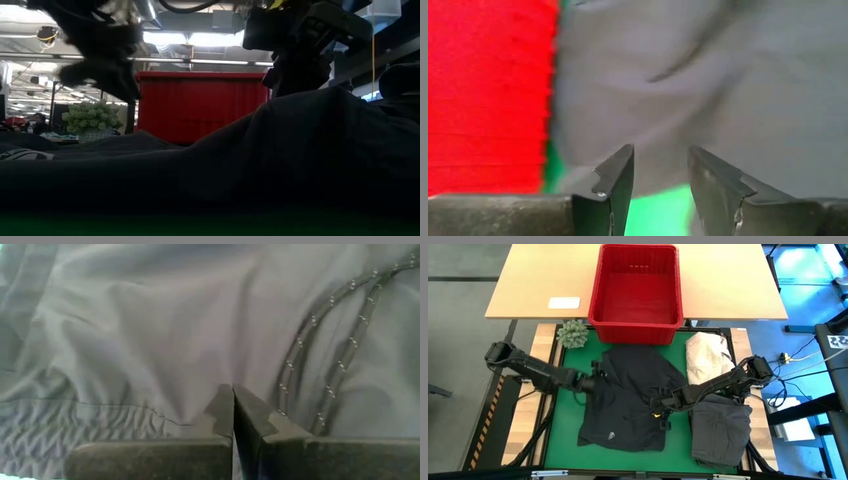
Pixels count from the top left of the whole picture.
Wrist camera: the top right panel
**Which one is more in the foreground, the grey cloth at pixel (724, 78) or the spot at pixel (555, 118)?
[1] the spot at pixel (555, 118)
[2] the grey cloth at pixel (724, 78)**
2

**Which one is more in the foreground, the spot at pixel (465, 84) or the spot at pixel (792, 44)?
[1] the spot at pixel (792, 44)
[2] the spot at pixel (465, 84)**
1

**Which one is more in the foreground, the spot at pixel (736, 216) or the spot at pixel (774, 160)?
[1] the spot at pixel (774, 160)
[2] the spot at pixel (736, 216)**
2

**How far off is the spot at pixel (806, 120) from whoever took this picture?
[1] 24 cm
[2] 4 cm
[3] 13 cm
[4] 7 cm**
3

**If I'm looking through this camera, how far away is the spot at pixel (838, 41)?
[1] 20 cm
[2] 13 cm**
2

